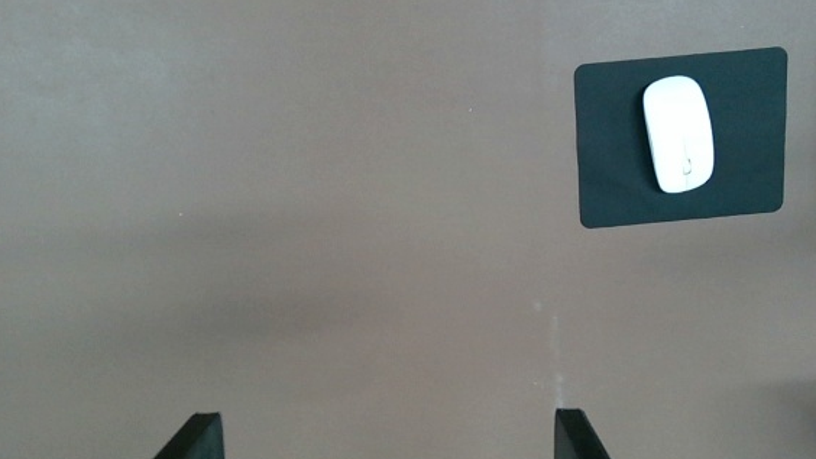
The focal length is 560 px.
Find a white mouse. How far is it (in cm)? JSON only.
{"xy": [677, 119], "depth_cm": 52.9}
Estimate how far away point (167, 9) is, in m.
0.527
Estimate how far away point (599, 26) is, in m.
0.533
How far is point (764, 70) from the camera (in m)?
0.542
